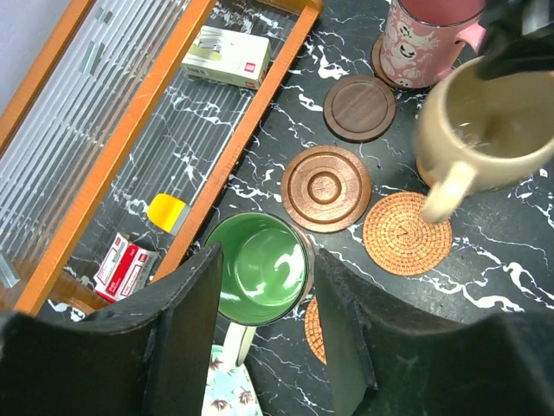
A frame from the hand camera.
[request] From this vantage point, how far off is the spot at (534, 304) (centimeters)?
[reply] 36.2
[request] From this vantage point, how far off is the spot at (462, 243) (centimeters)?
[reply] 38.4
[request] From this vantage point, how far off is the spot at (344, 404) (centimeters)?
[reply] 8.7
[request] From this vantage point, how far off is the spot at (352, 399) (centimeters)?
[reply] 7.9
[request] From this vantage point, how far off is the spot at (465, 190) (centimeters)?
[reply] 24.7
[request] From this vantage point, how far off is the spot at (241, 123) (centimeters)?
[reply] 43.1
